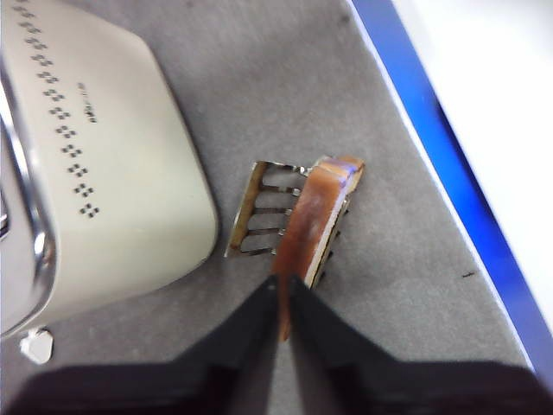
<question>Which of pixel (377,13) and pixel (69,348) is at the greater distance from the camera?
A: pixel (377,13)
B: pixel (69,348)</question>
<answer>B</answer>
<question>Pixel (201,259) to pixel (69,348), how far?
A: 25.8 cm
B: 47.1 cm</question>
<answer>A</answer>
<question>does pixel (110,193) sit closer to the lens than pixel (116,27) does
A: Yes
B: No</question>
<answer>A</answer>
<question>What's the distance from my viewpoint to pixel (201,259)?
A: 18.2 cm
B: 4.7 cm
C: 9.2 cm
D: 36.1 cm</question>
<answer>D</answer>
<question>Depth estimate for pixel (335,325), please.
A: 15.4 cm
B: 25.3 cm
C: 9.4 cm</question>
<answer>C</answer>
